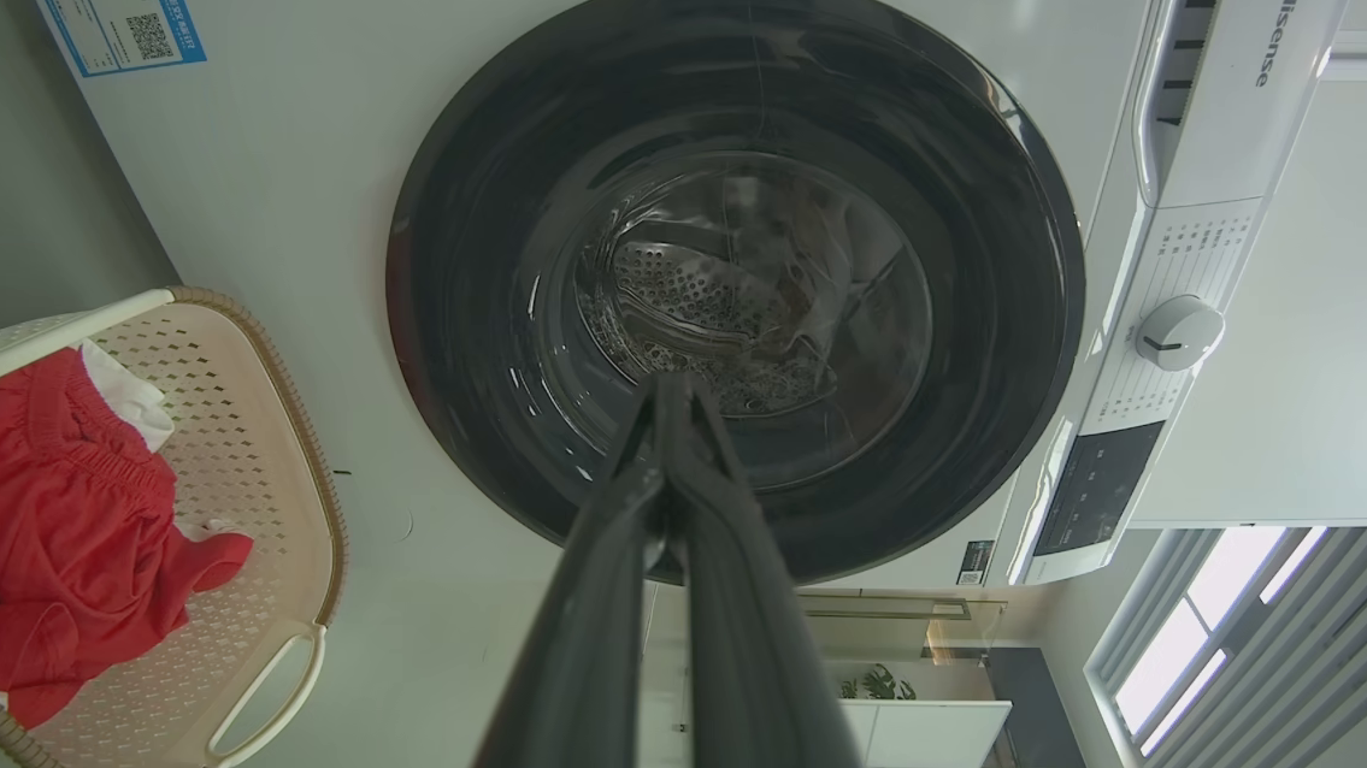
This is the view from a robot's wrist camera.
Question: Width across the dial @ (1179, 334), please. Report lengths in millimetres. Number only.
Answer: 50

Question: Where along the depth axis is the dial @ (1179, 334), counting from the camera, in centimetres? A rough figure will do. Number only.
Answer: 40

